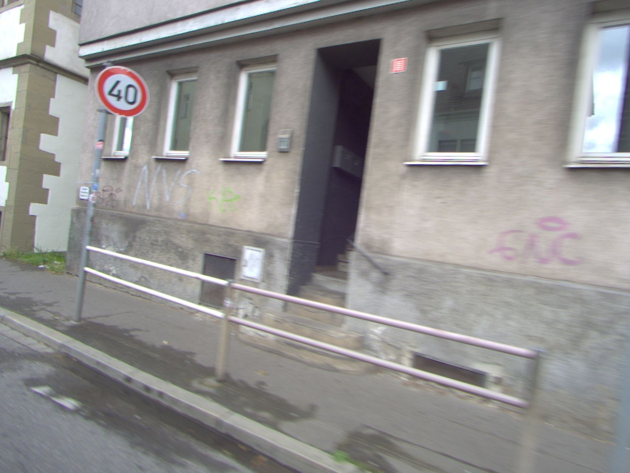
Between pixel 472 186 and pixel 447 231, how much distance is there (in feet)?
1.63

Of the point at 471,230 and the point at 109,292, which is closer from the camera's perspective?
the point at 471,230

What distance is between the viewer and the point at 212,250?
19.2 feet

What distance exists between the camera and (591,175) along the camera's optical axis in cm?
335

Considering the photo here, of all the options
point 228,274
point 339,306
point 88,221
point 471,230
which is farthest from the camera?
point 88,221

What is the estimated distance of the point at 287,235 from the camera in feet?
17.1

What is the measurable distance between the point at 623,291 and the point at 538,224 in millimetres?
868

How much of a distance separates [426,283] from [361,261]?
80 centimetres

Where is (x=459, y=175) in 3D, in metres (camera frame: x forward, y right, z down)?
(3.99, 1.51, -0.60)

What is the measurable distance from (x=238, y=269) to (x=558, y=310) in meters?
3.93

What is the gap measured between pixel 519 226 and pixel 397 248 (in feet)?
4.13

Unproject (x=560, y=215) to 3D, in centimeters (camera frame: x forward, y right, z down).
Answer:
(348, 226, -18)

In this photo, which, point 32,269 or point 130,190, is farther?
point 32,269

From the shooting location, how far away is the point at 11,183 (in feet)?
32.4

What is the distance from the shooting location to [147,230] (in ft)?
22.1

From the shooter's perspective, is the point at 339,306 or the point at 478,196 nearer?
the point at 478,196

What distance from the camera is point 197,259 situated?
602 cm

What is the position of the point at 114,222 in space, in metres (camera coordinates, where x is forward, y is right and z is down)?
(7.26, -3.63, -0.25)

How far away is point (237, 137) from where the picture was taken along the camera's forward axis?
607cm

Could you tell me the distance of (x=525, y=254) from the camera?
361 cm

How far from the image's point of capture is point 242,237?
554cm

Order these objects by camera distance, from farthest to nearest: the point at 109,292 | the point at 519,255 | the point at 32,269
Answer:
the point at 32,269
the point at 109,292
the point at 519,255

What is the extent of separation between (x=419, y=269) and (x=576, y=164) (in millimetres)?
1762
